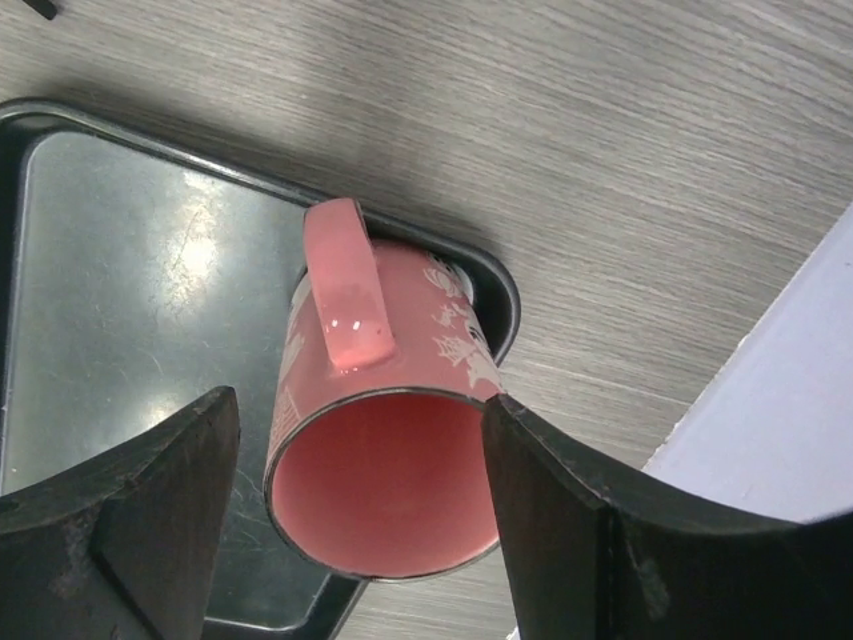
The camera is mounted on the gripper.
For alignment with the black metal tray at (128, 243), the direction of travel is left.
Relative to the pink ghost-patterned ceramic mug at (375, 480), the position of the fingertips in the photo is higher.
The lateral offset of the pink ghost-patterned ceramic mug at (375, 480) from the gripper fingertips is 0.5 centimetres to the right.
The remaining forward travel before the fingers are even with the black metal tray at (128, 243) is 11.5 centimetres.
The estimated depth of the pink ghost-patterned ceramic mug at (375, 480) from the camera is 22.8 centimetres.
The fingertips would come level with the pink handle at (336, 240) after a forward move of 4.1 centimetres.
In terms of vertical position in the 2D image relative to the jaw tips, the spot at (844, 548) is further down.
